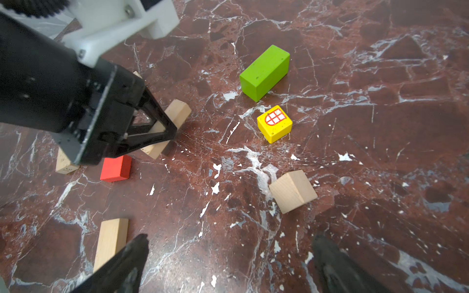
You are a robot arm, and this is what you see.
Operator: Which direction should the red cube at (x=116, y=167) be nudged, left or right, to bring it sideways toward the green bar in the picture?
Robot: right
Operator: For someone behind the camera facing the same way, is the red cube at (x=116, y=167) on their right-hand side?
Robot: no
Operator: If the gripper and the yellow cube at (x=274, y=122) were listed in the camera's left-to-right order, would the yellow cube at (x=274, y=122) come first?
Robot: no
